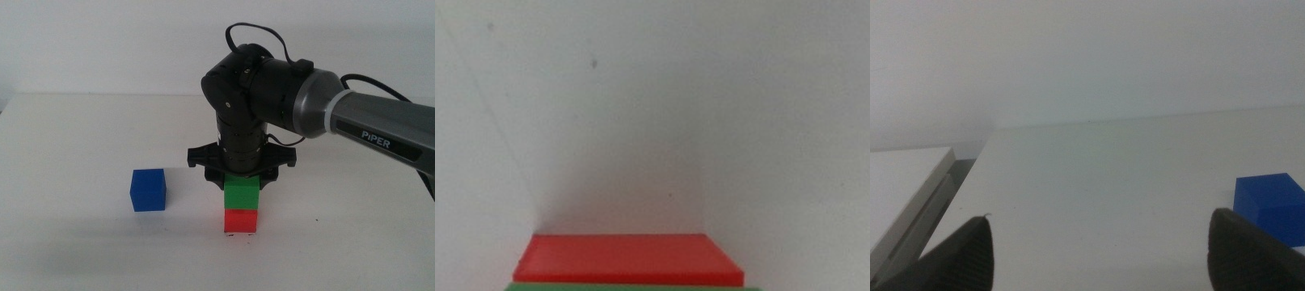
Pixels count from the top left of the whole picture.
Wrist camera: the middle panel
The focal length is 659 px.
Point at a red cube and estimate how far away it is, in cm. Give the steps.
Pixel: (631, 261)
Opposite edges: (520, 260), (732, 260)
Size in pixels = 732 - 520 = 212 px
Physical size ≈ 5.7 cm
Depth = focal length * physical size / size in pixels = 659 * 5.7 / 212 = 17.7 cm
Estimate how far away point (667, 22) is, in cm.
17.9
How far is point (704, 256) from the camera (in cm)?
17.6
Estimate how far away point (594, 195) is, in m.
0.19
